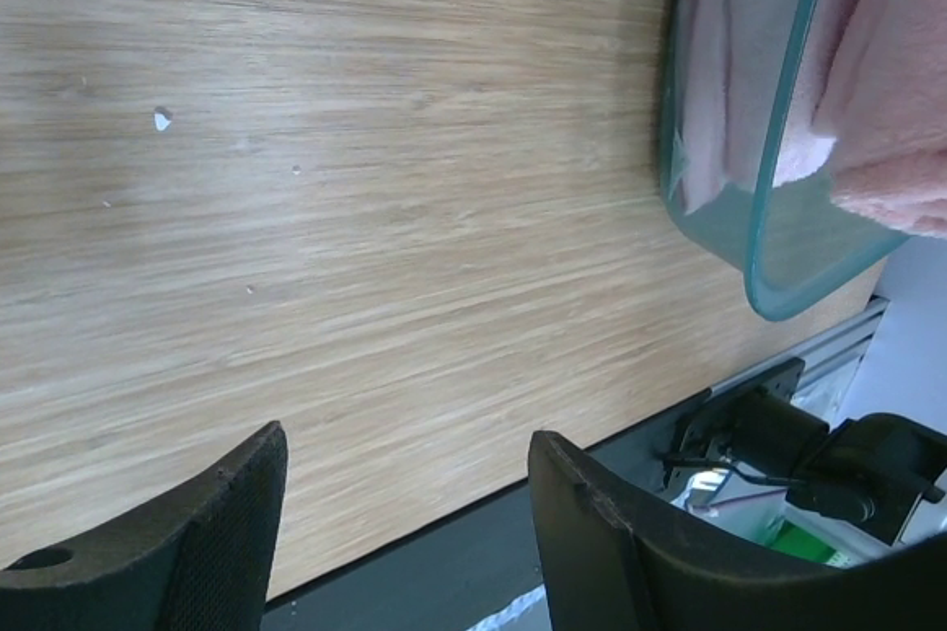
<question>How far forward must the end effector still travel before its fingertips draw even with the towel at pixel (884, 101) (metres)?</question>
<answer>0.14 m.</answer>
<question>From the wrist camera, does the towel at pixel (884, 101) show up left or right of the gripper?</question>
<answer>Going by the photo, right.</answer>
